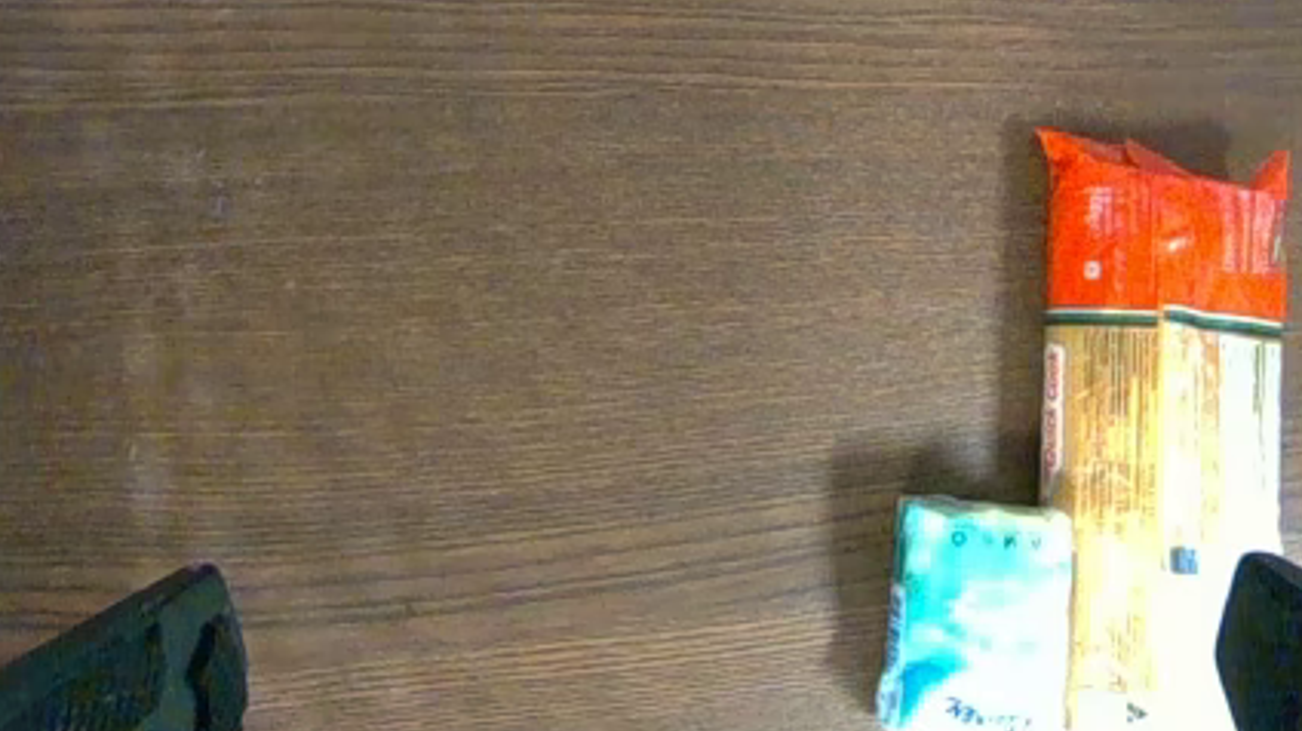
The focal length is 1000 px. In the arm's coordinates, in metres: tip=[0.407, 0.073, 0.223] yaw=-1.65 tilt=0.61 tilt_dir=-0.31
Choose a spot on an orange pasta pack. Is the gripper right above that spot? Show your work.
Orange pasta pack: at (1168, 234)
Where the gripper would land: (617, 460)
Offset right in the picture ≈ 0.180 m
Offset up in the picture ≈ 0.076 m
Picture right, in the arm's axes = (cos(yaw), sin(yaw)) = (cos(-1.65), sin(-1.65)) = (-0.079, -0.997)
Picture up, in the arm's axes = (-sin(yaw), cos(yaw)) = (0.997, -0.079)
Move = offset right × picture right + offset up × picture up = 0.180 × (-0.079, -0.997) + 0.076 × (0.997, -0.079) = (0.062, -0.185) m
New position = tip + move = (0.407, 0.073) + (0.062, -0.185) = (0.469, -0.112) m
Distance to move = √(0.062² + (-0.185)²) = 0.195 m
Lined up (within 0.02 m)? 0.195 ≥ 0.02, so no
